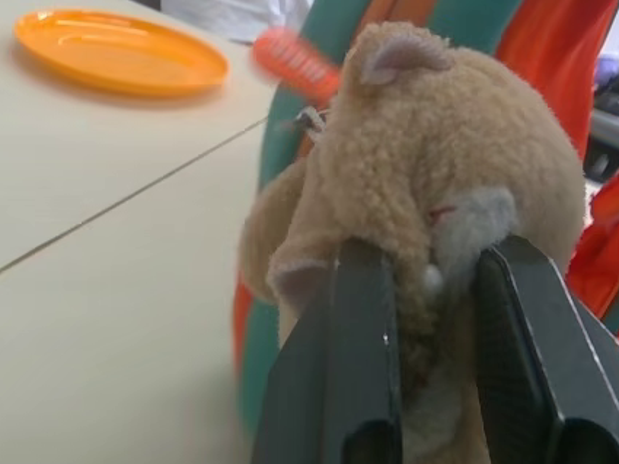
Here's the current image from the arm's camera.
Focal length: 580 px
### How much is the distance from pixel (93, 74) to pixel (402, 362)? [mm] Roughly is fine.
476

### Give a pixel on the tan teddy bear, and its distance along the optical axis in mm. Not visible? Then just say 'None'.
(434, 173), 86 mm

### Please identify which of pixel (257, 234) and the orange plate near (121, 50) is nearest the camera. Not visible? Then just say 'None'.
pixel (257, 234)

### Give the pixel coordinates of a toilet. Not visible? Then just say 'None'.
None

